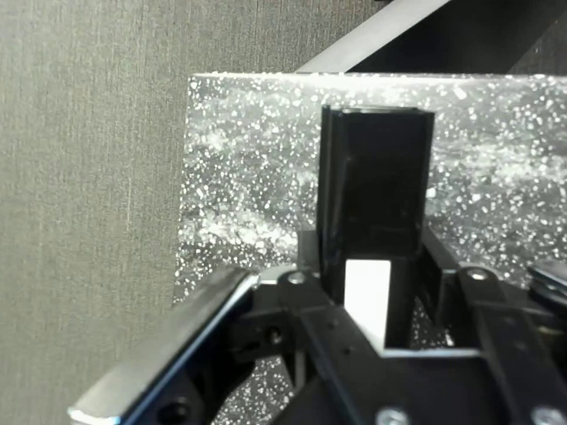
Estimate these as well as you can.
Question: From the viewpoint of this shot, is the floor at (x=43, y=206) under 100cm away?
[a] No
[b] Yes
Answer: [a] No

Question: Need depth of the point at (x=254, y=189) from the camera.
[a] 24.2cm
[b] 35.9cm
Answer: [a] 24.2cm

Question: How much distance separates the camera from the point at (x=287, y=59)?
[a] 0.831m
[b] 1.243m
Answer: [b] 1.243m

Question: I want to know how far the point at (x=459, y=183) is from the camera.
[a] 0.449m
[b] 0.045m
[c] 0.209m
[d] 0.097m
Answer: [c] 0.209m

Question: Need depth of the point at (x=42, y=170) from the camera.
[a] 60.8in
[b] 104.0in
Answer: [a] 60.8in

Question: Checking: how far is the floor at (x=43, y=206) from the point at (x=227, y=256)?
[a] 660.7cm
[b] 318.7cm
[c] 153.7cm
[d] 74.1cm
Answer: [c] 153.7cm

